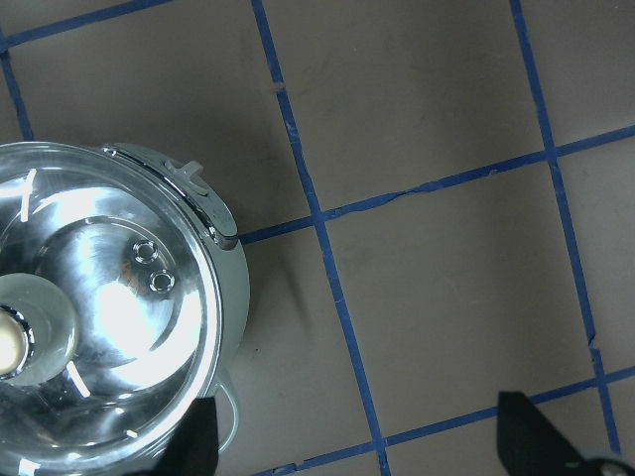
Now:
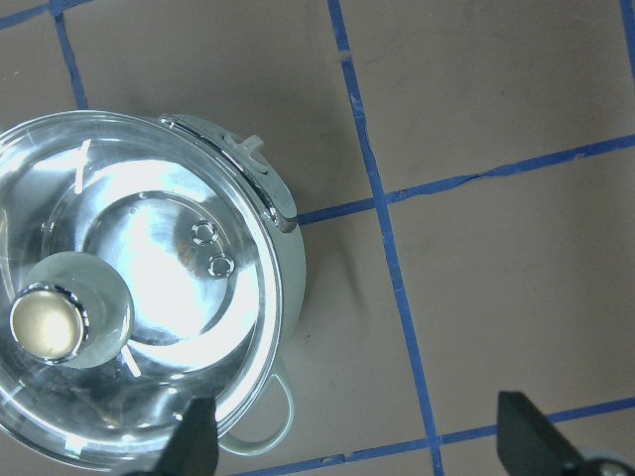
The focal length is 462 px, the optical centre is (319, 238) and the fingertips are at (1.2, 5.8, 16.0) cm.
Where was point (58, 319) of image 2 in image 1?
[3, 336]
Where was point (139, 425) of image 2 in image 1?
[84, 444]
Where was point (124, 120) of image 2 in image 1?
[67, 150]
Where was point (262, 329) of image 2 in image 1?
[205, 340]
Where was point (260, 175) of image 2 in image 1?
[199, 197]
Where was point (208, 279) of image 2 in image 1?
[154, 297]
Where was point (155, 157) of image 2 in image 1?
[99, 184]
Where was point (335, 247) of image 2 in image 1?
[278, 263]
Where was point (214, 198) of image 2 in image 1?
[157, 221]
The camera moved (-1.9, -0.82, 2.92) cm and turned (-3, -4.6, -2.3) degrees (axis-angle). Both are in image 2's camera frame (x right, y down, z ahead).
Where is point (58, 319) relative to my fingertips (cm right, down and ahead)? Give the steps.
Same point in image 1: (3, 336)
Lens distortion: small
Corrected for the turn = (3, 336) rotated by (3, 4.6, 2.3) degrees = (54, 296)
Shift in y = 296 − 319 = -23 px
Pixels from centre = 296 − 238 = 58 px
Depth = (focal length × move down − pixels from centre × move ahead) ÷ shift = (462 × (-0.82) − 58 × 2.92) ÷ (-23) = (-378.84 − 169.36) ÷ (-23) = -548.2 ÷ (-23) = 23.8 cm
Right of the camera = (x − centre x) × depth ÷ focal length = (58 − 319) × 23.8 ÷ 462 = -13.4 cm
Down from the camera = (y − centre y) × depth ÷ focal length = (319 − 238) × 23.8 ÷ 462 = 4.2 cm
From the fingertips = (right, down, depth) − fingertips = (-13.4, 4.2, 23.8) − (1.2, 5.8, 16.0) = (-14.6, -1.6, 7.8) cm
Would the fingertips close on that exact spot? no
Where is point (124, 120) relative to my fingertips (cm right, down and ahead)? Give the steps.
Same point in image 1: (67, 150)
Lens distortion: small
Corrected for the turn = (67, 150) rotated by (3, 4.6, 2.3) degrees = (115, 120)
Shift in x = 115 − 124 = -9 px, too small to triangulate
Depth ≈ 29.0 cm
Right of the camera = (x − centre x) × depth ÷ focal length = (124 − 319) × 29.0 ÷ 462 = -12.2 cm
Down from the camera = (y − centre y) × depth ÷ focal length = (120 − 238) × 29.0 ÷ 462 = -7.4 cm
From the fingertips = (right, down, depth) − fingertips = (-12.2, -7.4, 29.0) − (1.2, 5.8, 16.0) = (-13.4, -13.2, 13.0) cm
Would the fingertips close on that exact spot? no
